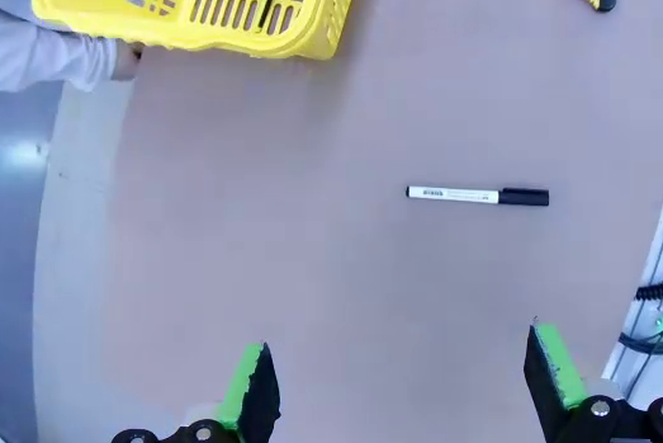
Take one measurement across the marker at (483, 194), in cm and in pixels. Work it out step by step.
Physical size ≈ 13.6 cm
Endpoints: (406, 191), (548, 198)
Apparent size = sqrt((548 - 406)^2 + (198 - 191)^2) = 142 px
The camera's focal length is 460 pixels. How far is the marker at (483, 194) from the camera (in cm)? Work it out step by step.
Distance = focal length * physical size / apparent size = 460 * 13.6 / 142 = 44.1 cm
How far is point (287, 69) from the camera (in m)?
0.447
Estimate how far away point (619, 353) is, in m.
0.546
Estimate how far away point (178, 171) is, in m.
0.474
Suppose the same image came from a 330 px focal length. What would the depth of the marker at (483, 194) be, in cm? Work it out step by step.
Distance = focal length * physical size / apparent size = 330 * 13.6 / 142 = 31.6 cm
